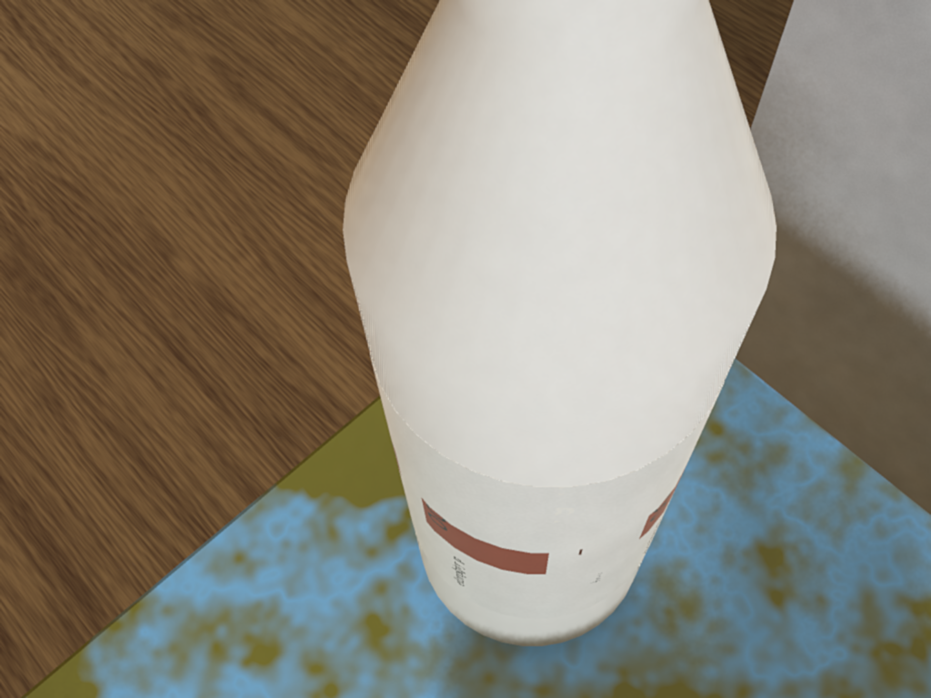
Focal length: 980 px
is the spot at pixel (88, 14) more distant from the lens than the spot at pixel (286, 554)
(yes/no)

yes

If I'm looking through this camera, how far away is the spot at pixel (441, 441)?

18.4 cm

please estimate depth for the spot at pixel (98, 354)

129.5 cm

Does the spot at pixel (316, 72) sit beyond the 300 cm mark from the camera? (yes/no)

no

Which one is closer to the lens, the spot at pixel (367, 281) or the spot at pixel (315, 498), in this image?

the spot at pixel (367, 281)

